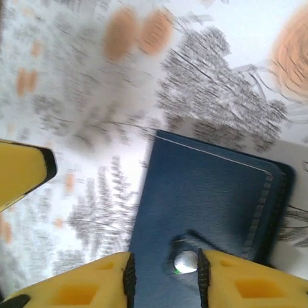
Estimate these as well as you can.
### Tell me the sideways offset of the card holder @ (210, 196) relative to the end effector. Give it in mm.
19 millimetres right

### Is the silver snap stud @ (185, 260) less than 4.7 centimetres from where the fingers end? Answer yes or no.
yes

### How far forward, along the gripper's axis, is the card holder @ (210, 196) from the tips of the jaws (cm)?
3.0 centimetres

